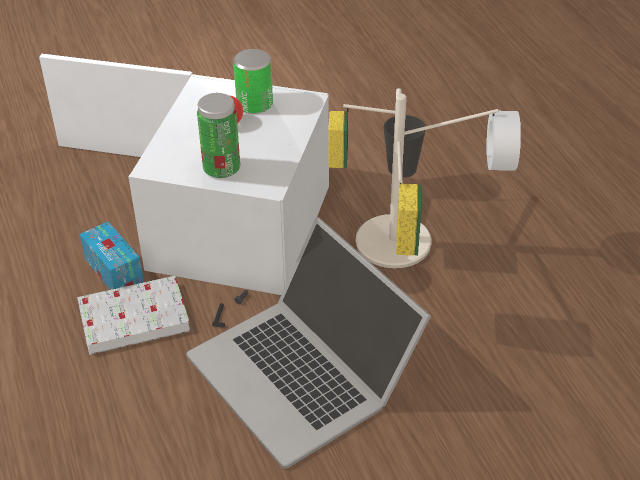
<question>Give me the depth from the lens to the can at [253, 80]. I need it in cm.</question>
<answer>about 203cm</answer>
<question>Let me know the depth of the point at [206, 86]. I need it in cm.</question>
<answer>about 217cm</answer>
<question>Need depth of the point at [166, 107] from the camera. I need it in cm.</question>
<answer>about 227cm</answer>
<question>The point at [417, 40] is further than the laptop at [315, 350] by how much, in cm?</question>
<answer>about 81cm</answer>
